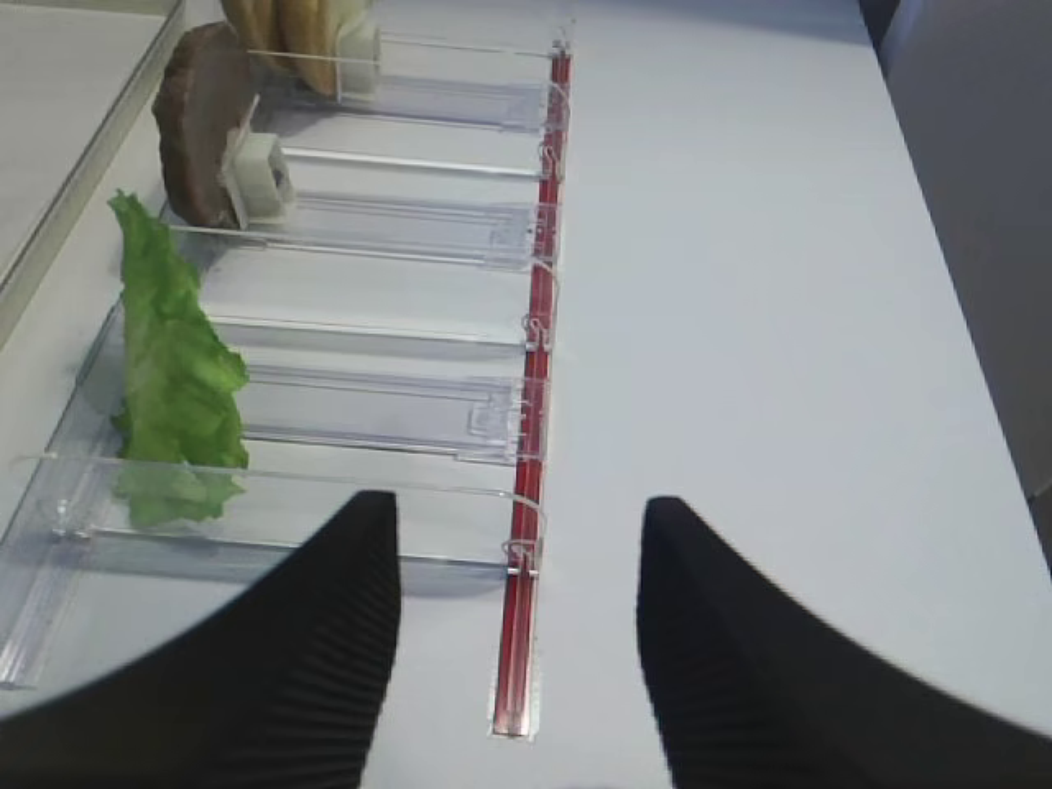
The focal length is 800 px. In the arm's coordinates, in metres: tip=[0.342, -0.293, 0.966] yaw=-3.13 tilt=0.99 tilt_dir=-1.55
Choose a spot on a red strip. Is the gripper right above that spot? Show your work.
Red strip: at (533, 461)
Spot straight below the gripper: (526, 750)
Error right in the image ~ 0.002 m
Error up in the image ~ 0.108 m
Image right, in the arm's axes = (cos(yaw), sin(yaw)) = (cos(-3.13), sin(-3.13)) = (-1.000, -0.012)
Image up, in the arm's axes = (-sin(yaw), cos(yaw)) = (0.012, -1.000)
Move = error right * image right + error up * image up = 0.002 * (-1.000, -0.012) + 0.108 * (0.012, -1.000) = (-0.001, -0.108) m
Target = tip + move = (0.342, -0.293) + (-0.001, -0.108) = (0.341, -0.401) m
Distance to move = sqrt((-0.001)**2 + (-0.108)**2) = 0.108 m
Lined up (within 0.02 m)? 0.108 >= 0.02, so no
